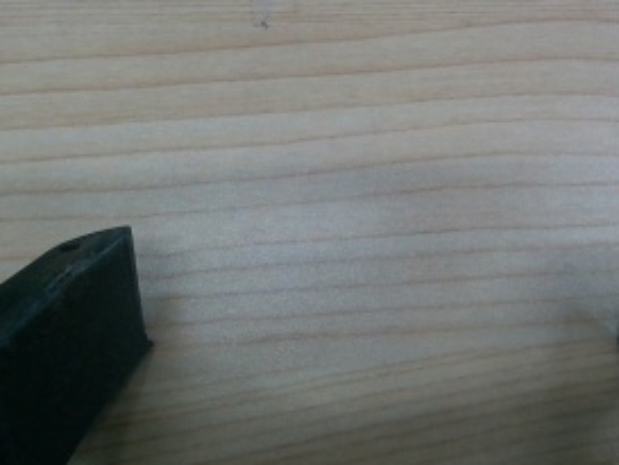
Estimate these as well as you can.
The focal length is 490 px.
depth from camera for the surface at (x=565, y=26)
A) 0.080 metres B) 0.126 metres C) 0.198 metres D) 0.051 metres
B)
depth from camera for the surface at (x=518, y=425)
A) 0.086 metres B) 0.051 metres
A)
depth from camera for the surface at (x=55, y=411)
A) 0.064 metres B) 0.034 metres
A)
